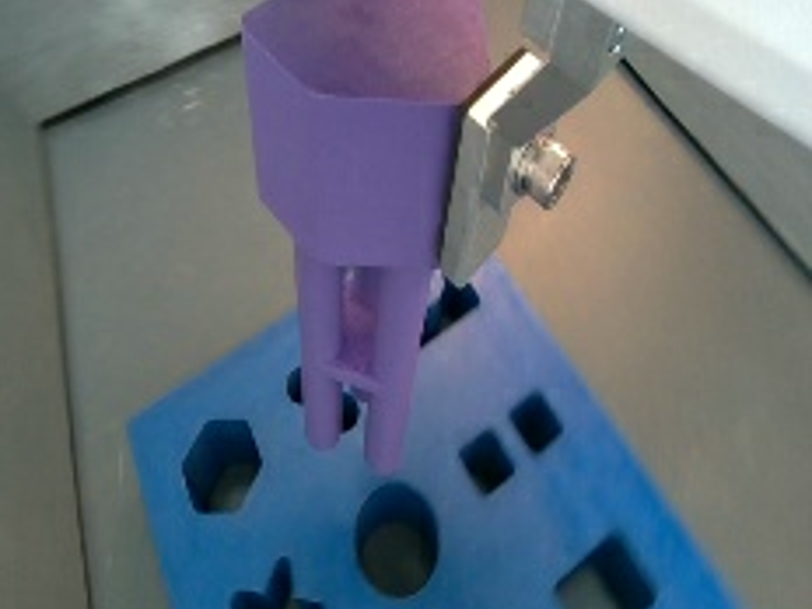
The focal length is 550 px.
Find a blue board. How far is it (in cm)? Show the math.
Position in the image: (530, 516)
Edges: (174, 602), (644, 476)
Apparent span = sqrt((644 - 174)^2 + (602 - 476)^2) = 487 px
Physical span: about 23.8 cm
Depth = focal length * physical span / apparent span = 550 * 23.8 / 487 = 26.9 cm
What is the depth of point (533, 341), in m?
0.314
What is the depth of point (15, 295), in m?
0.378
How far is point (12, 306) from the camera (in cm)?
37.3
